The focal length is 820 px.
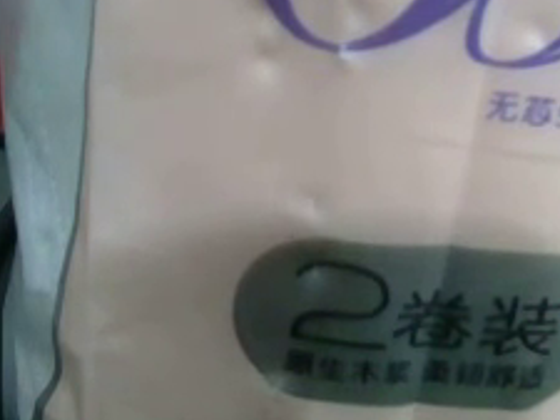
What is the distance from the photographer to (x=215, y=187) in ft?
0.219

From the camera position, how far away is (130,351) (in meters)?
0.073

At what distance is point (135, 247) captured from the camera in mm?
69

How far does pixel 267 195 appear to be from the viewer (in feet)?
0.218

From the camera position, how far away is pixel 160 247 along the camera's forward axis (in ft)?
0.226
